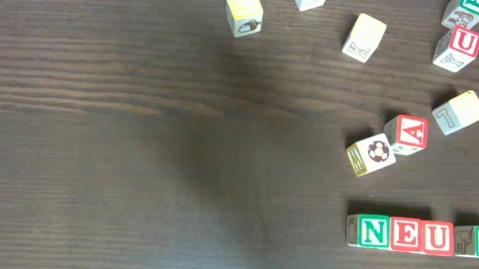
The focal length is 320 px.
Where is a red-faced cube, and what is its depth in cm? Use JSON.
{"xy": [407, 128], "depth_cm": 30.6}
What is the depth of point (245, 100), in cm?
33.1
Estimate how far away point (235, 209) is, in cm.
31.2
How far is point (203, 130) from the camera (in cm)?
32.3
